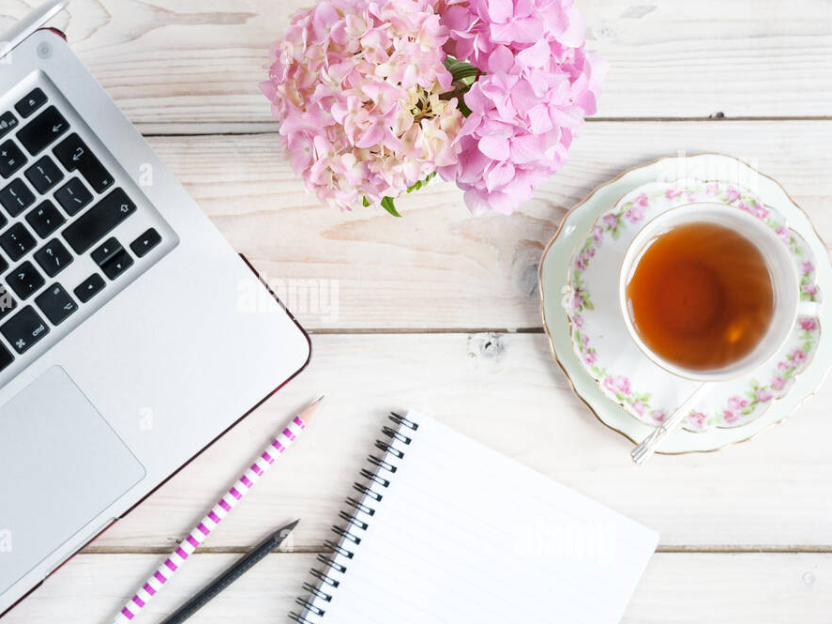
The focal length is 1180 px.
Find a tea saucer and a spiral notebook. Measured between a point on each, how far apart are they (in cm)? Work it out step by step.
Tea saucer: pixel (610, 340), depth ≈ 61.4 cm
Spiral notebook: pixel (458, 583), depth ≈ 63.7 cm
Offset across the image ≈ 15.2 cm
Depth offset = 63.7 - 61.4 = 2.3 cm
Total distance = √(offset across the image² + depth offset²) = √(15.2² + 2.3²) = 15.4 cm
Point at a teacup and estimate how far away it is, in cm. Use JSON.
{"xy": [772, 266], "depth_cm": 59.3}
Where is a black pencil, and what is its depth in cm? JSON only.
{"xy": [189, 609], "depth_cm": 63.1}
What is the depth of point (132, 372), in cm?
59.5
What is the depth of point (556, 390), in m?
0.647
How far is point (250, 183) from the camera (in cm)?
64.4
